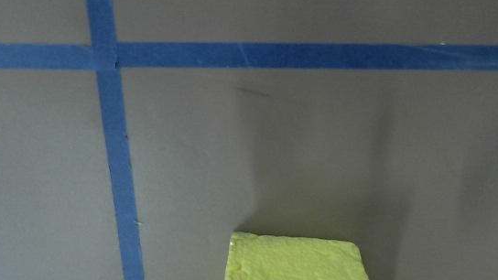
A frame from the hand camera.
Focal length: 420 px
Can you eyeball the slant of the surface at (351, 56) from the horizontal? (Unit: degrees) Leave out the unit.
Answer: 1
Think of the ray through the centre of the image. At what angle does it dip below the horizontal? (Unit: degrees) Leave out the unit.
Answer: 73
